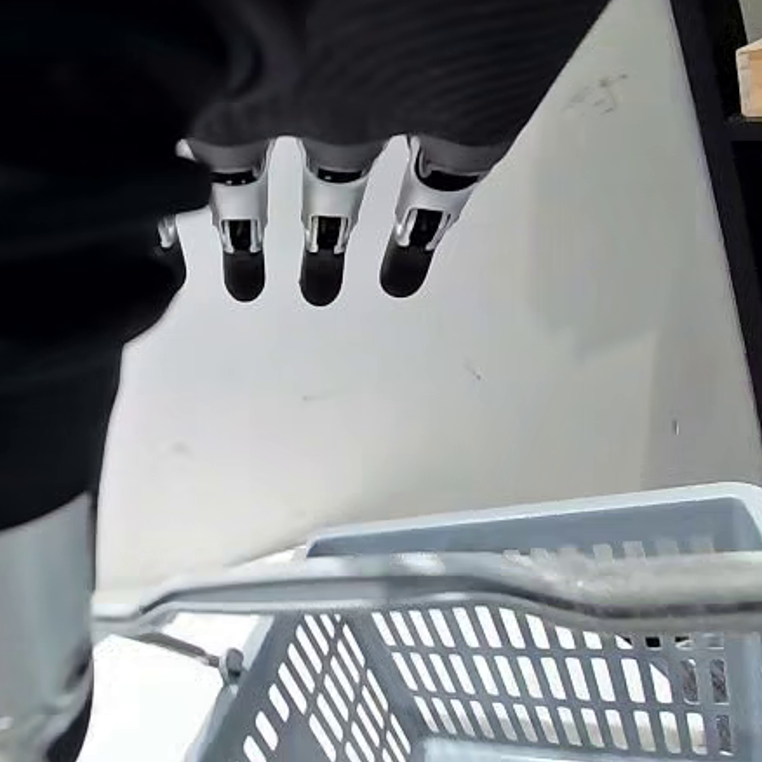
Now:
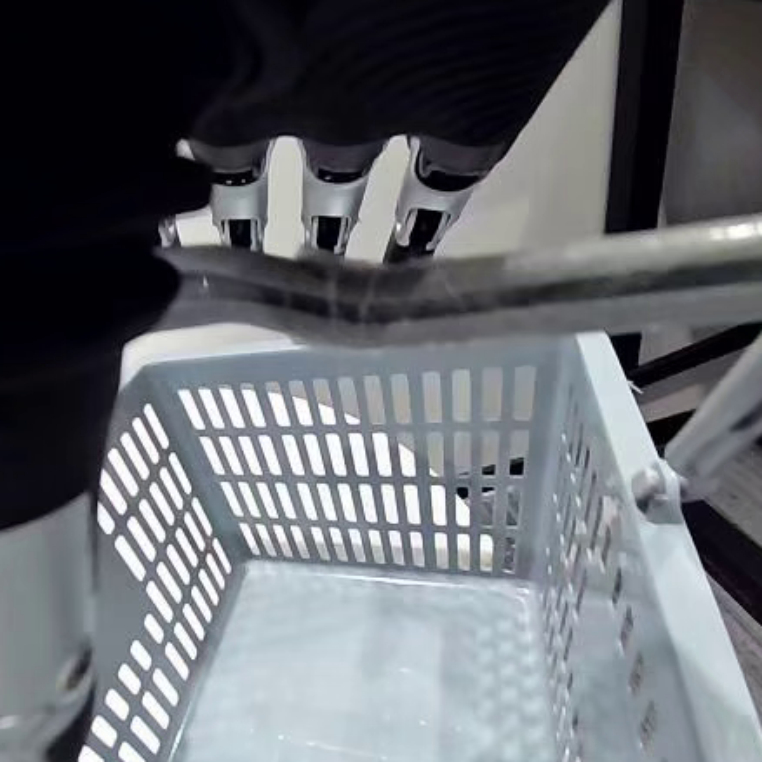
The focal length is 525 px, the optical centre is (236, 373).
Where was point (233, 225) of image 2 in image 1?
on the gripper
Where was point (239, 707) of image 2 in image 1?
out of view
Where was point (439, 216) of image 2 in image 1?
on the gripper
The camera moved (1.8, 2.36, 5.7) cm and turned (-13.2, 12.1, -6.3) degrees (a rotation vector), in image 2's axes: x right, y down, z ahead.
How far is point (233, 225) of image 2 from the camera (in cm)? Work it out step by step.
Same point in image 1: it moves with the camera, so can't triangulate
Depth by eye ≈ 16.0 cm
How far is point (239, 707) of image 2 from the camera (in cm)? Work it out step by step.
Same point in image 1: out of view, so can't triangulate
Depth by eye ≈ 32.2 cm
